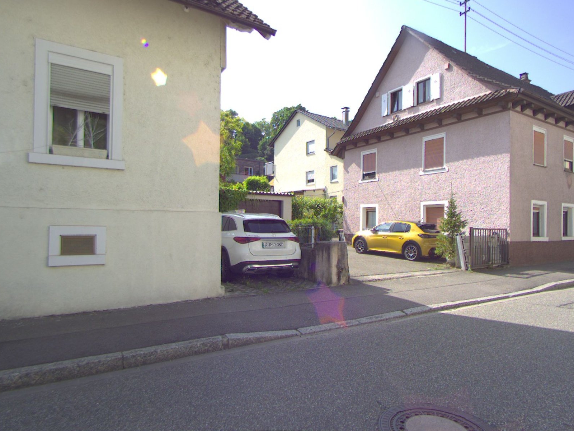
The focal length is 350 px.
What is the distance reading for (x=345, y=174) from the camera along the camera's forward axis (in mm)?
19196

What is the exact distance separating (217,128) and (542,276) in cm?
977

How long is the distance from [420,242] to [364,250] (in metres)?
2.85

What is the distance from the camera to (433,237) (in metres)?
13.4

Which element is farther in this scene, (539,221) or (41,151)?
(539,221)

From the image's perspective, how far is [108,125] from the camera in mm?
5858

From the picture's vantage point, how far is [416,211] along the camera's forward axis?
15.4 meters

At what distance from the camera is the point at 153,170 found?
6.28m

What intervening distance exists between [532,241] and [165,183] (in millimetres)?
13518

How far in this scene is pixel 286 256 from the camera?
8422 millimetres

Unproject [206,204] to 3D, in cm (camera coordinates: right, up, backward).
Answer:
(-156, 20, -679)

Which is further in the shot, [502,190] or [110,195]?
[502,190]

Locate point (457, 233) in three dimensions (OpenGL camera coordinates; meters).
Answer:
(6.62, -0.66, -13.89)

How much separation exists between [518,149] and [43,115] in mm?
14309

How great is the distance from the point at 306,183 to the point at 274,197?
17813 millimetres

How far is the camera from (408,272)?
9.87m

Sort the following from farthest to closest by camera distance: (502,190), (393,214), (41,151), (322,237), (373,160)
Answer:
(373,160)
(393,214)
(502,190)
(322,237)
(41,151)

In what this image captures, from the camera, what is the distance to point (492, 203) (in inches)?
503

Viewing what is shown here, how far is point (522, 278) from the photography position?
9.93m

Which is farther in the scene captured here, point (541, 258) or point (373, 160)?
point (373, 160)

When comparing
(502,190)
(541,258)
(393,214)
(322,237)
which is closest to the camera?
(322,237)

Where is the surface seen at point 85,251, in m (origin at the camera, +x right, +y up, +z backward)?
(-3.27, -0.57, -5.66)

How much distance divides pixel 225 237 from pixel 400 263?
20.3 ft
